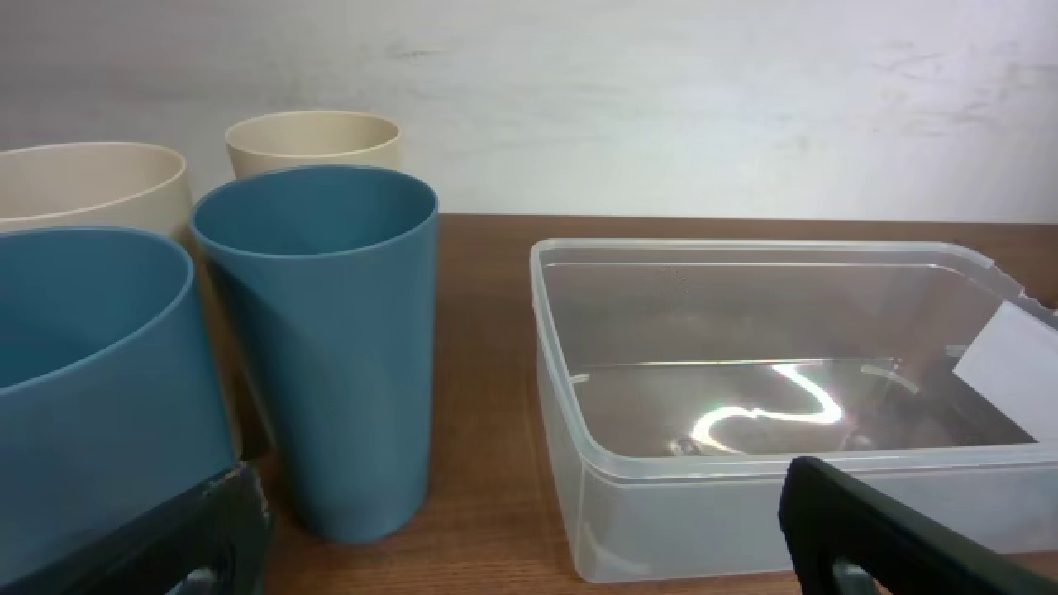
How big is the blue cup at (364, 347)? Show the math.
Real size ≈ 17.4 cm
Opposite edges: (297, 168), (422, 499)
Apparent size = √((422 - 297)² + (499 - 168)²) = 354 px
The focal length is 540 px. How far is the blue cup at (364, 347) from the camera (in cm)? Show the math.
Distance = focal length × real size / apparent size = 540 × 17.4 / 354 = 26.5 cm
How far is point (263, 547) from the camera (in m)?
0.095
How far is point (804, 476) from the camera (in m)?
0.089
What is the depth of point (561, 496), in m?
0.285
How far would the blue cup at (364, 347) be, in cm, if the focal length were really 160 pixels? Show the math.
Distance = focal length × real size / apparent size = 160 × 17.4 / 354 = 7.9 cm
